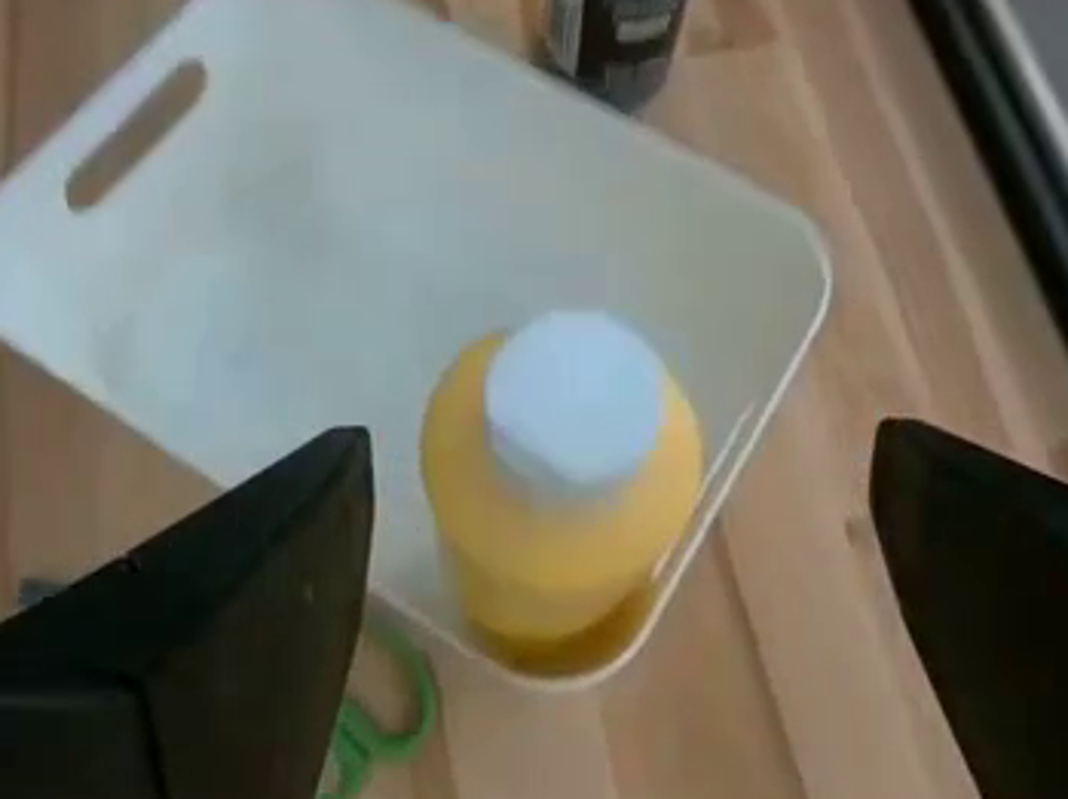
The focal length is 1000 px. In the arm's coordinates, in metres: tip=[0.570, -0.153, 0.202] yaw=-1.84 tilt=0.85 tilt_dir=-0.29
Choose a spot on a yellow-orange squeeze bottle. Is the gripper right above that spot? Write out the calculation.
Yellow-orange squeeze bottle: pixel (555, 500)
Spot straight below the gripper: (593, 666)
Offset right in the image ~ -0.009 m
Offset up in the image ~ 0.015 m
Image right, in the arm's axes = (cos(yaw), sin(yaw)) = (cos(-1.84), sin(-1.84)) = (-0.266, -0.964)
Image up, in the arm's axes = (-sin(yaw), cos(yaw)) = (0.964, -0.266)
Move = offset right * image right + offset up * image up = -0.009 * (-0.266, -0.964) + 0.015 * (0.964, -0.266) = (0.017, 0.005) m
New position = tip + move = (0.570, -0.153) + (0.017, 0.005) = (0.587, -0.148) m
Distance to move = sqrt(0.017**2 + 0.005**2) = 0.018 m
Lined up (within 0.02 m)? 0.018 < 0.02, so yes
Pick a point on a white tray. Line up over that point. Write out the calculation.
White tray: pixel (313, 225)
Spot straight below the gripper: (593, 666)
Offset right in the image ~ -0.091 m
Offset up in the image ~ 0.156 m
Image right, in the arm's axes = (cos(yaw), sin(yaw)) = (cos(-1.84), sin(-1.84)) = (-0.266, -0.964)
Image up, in the arm's axes = (-sin(yaw), cos(yaw)) = (0.964, -0.266)
Move = offset right * image right + offset up * image up = -0.091 * (-0.266, -0.964) + 0.156 * (0.964, -0.266) = (0.175, 0.046) m
New position = tip + move = (0.570, -0.153) + (0.175, 0.046) = (0.745, -0.107) m
Distance to move = sqrt(0.175**2 + 0.046**2) = 0.181 m
Lined up before the move (within 0.02 m)? 0.181 >= 0.02, so no
